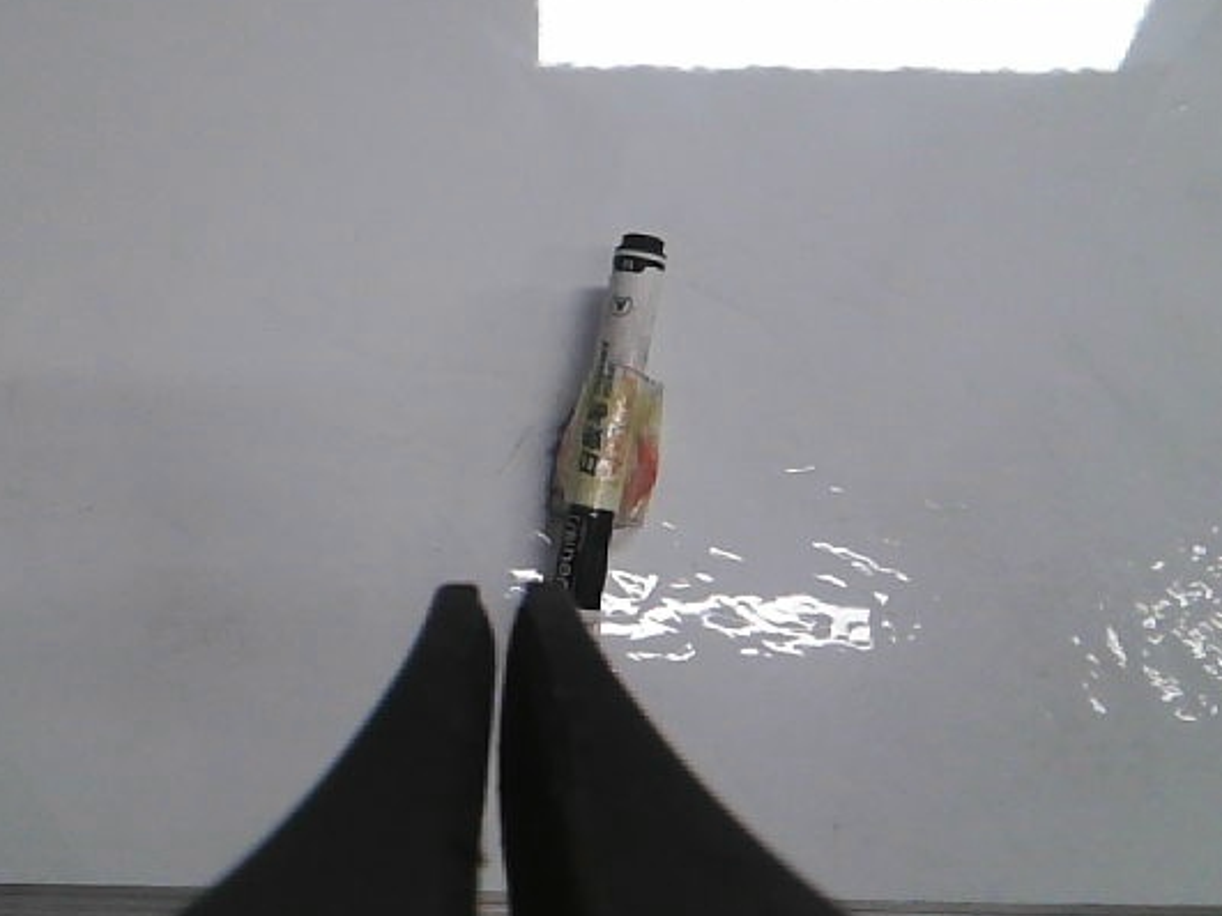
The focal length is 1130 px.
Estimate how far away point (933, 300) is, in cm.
35.6
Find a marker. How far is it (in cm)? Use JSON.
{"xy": [597, 459], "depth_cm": 31.7}
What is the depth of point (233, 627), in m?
0.328
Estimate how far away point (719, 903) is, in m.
0.065
